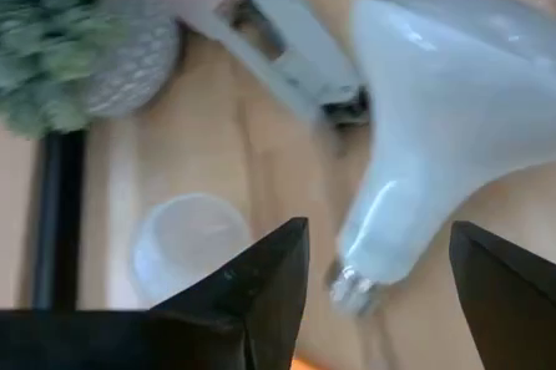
To bring the jaws onto the white frosted pear-shaped lightbulb seen at (478, 104) vertically in the wrist view, the gripper should travel 0.035 metres up.
The left/right gap between the gripper fingers and the white frosted pear-shaped lightbulb seen at (478, 104) measures 0.030 metres right.
Counting only the direction the gripper points, the white frosted pear-shaped lightbulb seen at (478, 104) is ahead of the jaw tips by 0.014 metres.
